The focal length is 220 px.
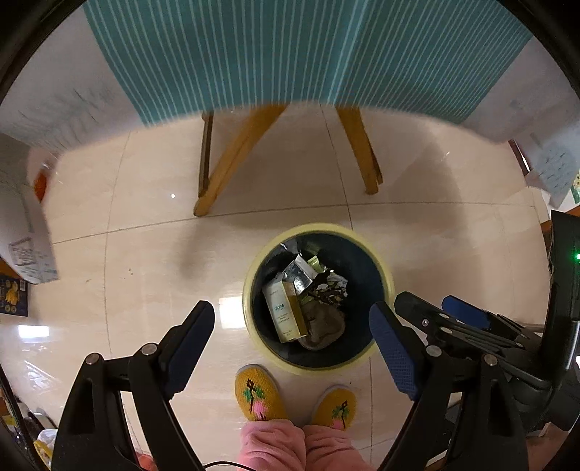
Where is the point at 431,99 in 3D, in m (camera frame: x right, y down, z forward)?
(0.092, -0.094, 0.099)

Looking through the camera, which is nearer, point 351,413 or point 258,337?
point 258,337

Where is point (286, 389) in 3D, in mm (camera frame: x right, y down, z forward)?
(-8, 371, 490)

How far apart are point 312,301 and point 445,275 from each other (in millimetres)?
481

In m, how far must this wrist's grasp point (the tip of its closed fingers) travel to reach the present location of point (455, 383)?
0.101

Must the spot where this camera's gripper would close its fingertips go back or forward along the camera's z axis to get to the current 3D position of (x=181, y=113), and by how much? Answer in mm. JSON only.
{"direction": "back", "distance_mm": 31}

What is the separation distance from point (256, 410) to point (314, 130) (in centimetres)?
82.5

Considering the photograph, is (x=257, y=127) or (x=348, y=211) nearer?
(x=257, y=127)

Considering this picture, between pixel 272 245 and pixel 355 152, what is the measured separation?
25.7cm

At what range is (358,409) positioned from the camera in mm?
481

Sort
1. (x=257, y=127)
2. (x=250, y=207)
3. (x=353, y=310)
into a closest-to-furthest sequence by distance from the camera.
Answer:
(x=257, y=127), (x=353, y=310), (x=250, y=207)

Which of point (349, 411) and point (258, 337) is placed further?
point (349, 411)

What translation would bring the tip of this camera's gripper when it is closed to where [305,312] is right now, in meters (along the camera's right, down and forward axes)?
(0.033, 0.104, 0.315)

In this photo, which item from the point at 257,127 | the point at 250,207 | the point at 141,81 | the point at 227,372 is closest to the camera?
the point at 141,81

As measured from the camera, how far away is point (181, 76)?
2.94 inches

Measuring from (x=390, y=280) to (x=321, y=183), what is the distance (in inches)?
15.30

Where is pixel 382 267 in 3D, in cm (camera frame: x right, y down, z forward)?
(14.6, 3.5, 32.8)

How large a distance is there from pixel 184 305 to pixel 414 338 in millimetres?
562

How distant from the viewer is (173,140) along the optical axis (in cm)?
63.7

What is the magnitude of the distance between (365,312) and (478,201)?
788mm

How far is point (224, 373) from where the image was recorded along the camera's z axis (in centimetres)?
48.9

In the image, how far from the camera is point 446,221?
63.6 cm

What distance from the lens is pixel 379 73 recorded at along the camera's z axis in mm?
84

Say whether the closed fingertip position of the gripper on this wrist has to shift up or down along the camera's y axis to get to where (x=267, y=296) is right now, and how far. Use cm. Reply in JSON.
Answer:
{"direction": "down", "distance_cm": 6.3}

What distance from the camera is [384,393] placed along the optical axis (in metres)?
0.495

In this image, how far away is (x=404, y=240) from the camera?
1.984 feet

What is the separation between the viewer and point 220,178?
40.9 cm
